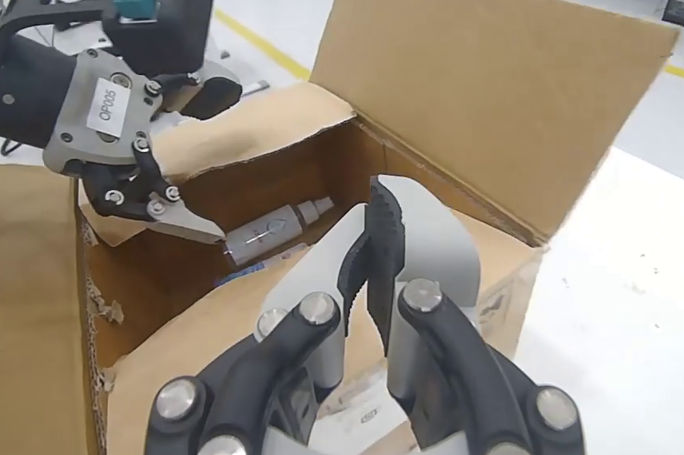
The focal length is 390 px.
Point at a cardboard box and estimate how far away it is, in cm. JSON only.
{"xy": [526, 71], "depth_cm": 22.6}
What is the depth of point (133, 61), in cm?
17.0
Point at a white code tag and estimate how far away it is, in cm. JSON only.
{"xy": [106, 115], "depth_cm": 21.5}
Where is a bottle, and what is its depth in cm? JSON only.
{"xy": [270, 231], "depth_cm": 42.4}
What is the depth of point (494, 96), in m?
0.24
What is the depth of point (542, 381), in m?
0.31
